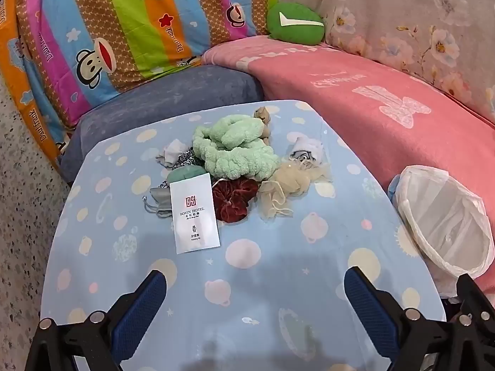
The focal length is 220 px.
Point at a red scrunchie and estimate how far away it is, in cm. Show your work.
Position in the image: (233, 201)
Endpoints: (213, 203), (252, 198)
Span in pixels = √((252 - 213)² + (203 - 198)²) = 39 px
Physical span ≈ 5.8 cm
Depth = focal length × physical span / span in pixels = 220 × 5.8 / 39 = 32.7 cm
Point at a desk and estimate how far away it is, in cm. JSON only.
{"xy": [239, 259], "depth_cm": 28.8}
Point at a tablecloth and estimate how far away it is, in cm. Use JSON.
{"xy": [239, 295], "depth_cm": 25.7}
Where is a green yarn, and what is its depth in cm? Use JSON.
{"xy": [233, 148], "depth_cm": 33.8}
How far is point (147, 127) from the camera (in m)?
0.534
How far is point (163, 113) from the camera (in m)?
0.629
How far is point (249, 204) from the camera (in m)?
0.344
